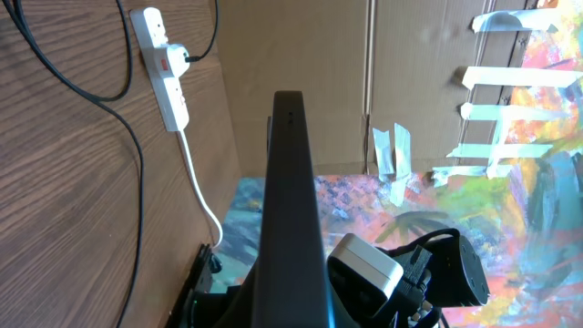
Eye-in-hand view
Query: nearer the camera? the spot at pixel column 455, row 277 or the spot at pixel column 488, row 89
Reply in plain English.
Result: The spot at pixel column 455, row 277.
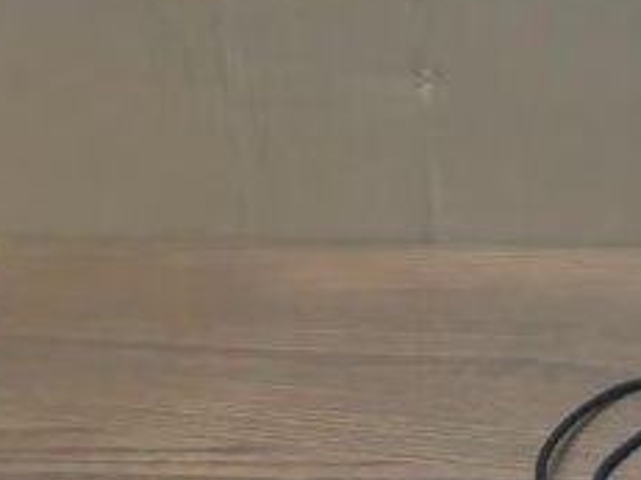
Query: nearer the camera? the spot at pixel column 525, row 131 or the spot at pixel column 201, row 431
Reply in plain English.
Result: The spot at pixel column 201, row 431.
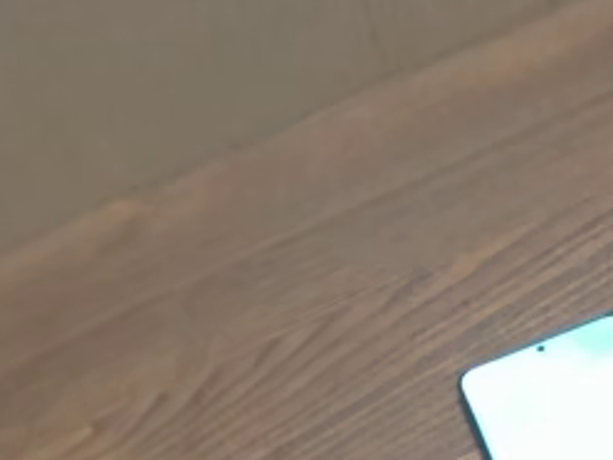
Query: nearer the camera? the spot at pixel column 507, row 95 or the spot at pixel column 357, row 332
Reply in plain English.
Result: The spot at pixel column 357, row 332.
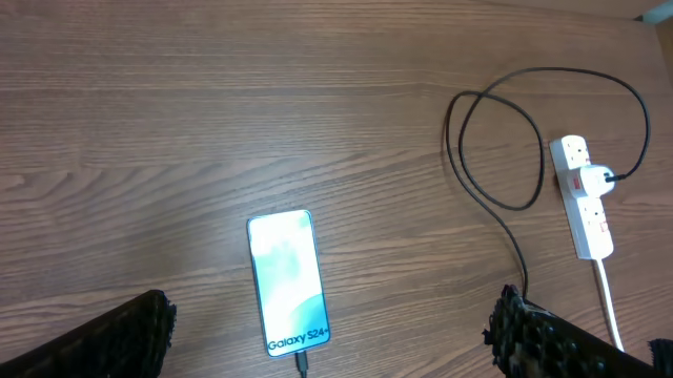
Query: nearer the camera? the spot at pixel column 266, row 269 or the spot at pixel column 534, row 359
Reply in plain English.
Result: The spot at pixel column 534, row 359.
